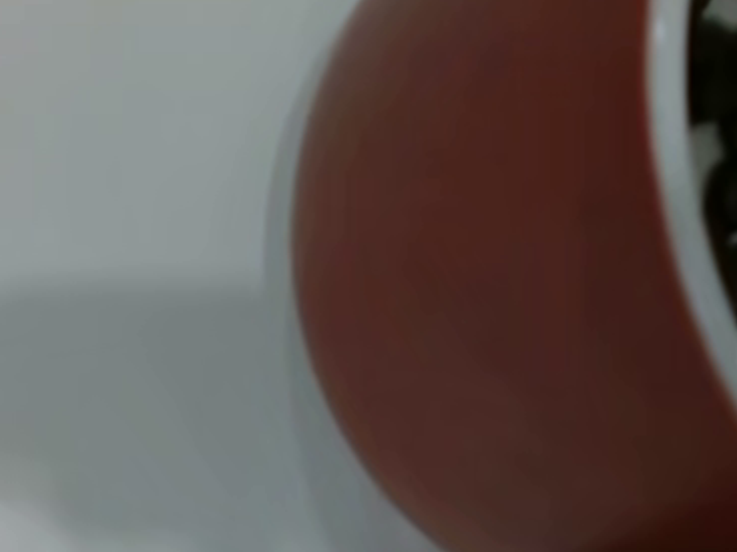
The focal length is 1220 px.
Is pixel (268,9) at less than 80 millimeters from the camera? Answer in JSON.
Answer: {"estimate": false}
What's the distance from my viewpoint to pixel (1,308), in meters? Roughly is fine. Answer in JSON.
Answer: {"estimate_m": 0.15}
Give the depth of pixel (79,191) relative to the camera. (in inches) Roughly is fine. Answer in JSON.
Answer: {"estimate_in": 6}
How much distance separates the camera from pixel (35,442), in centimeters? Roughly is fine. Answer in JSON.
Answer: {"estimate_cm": 15}
